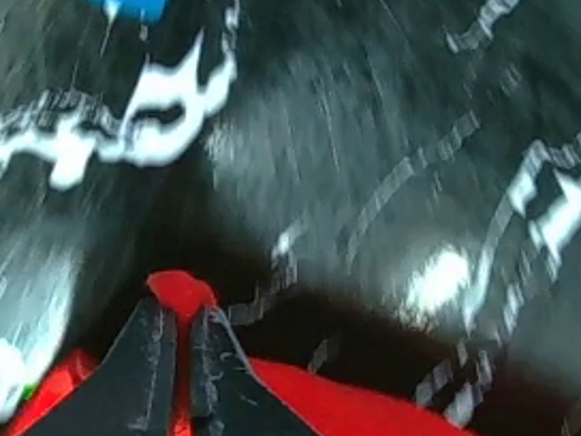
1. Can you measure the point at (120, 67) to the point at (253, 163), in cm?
Approximately 3.3 cm
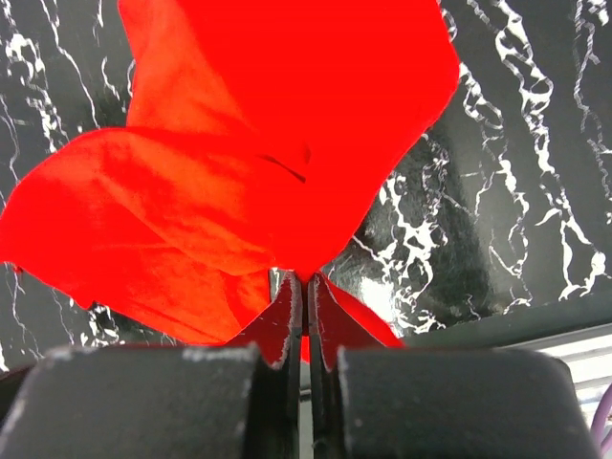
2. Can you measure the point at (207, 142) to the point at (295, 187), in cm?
Approximately 9.0 cm
